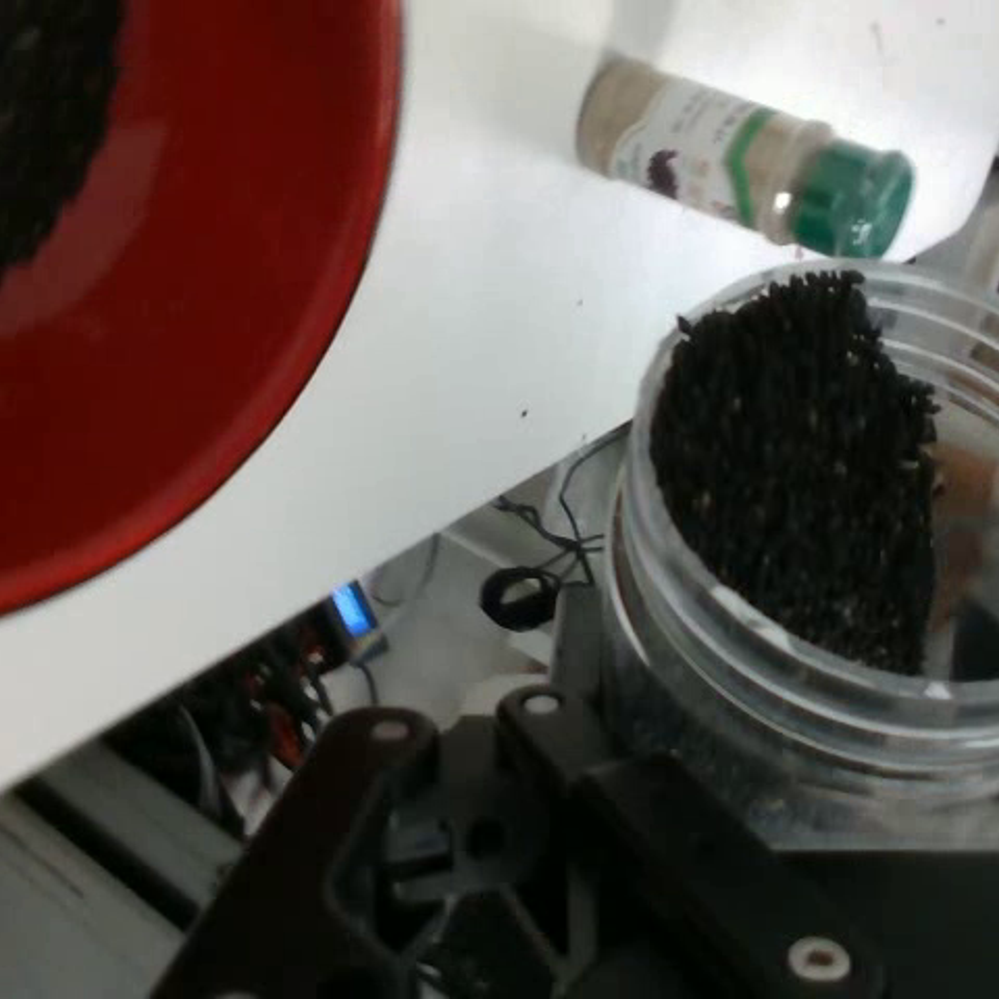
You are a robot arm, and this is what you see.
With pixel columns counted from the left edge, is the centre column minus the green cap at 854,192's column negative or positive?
Negative
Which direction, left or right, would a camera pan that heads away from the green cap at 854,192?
Left
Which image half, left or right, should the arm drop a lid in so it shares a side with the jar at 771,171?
Right
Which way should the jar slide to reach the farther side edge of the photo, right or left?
Left
